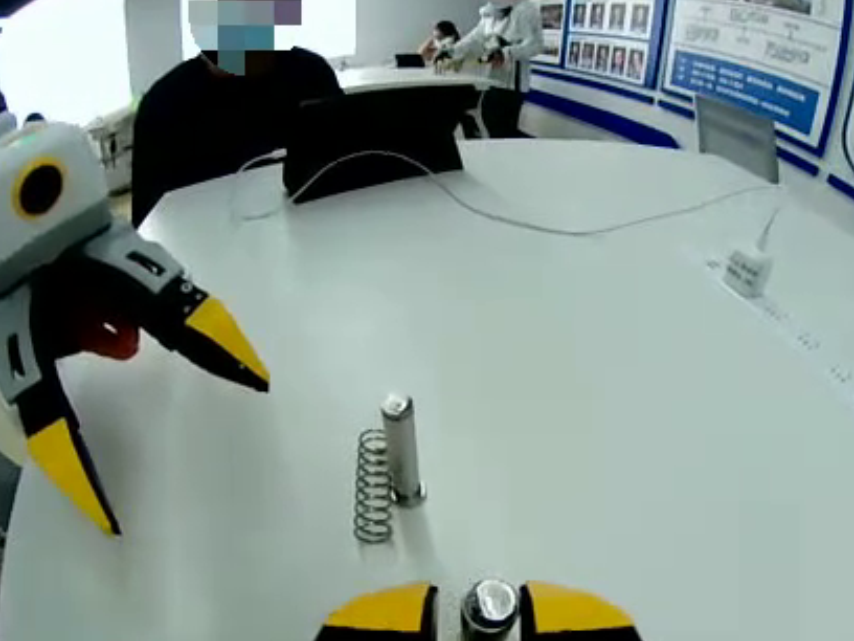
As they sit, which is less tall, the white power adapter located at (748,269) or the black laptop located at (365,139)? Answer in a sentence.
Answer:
The one that's less tall is the white power adapter.
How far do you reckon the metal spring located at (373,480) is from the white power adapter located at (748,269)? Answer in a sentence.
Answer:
The vector from the metal spring located at (373,480) to the white power adapter located at (748,269) has a length of 34.3 centimeters.
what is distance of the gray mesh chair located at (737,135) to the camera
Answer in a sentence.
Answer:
Seen from the camera, the gray mesh chair located at (737,135) lies at a depth of 112.6 centimeters.
